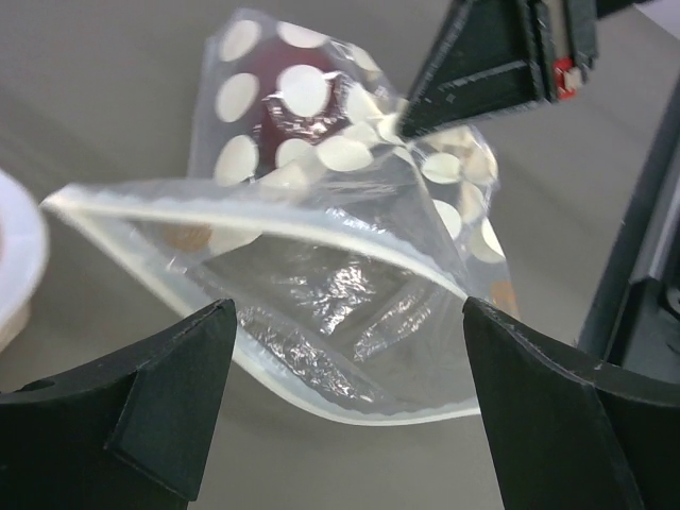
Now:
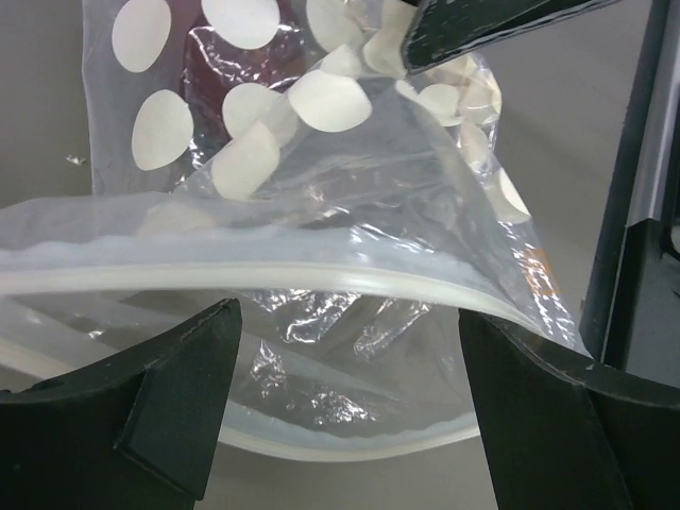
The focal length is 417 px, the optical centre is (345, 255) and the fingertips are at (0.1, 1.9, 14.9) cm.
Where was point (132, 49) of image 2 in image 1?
[227, 106]
